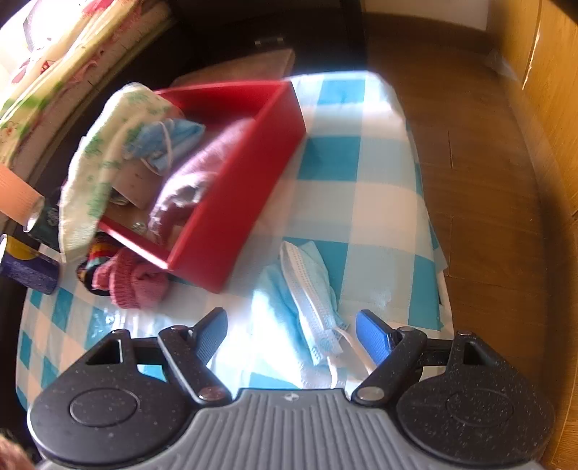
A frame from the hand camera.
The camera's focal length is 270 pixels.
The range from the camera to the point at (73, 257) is 7.3 in.
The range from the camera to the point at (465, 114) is 20.9 in.
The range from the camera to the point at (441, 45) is 26.4 in.
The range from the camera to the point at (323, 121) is 10.1 in.
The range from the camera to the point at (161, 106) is 9.5 in.
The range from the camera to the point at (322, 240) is 8.3 in.
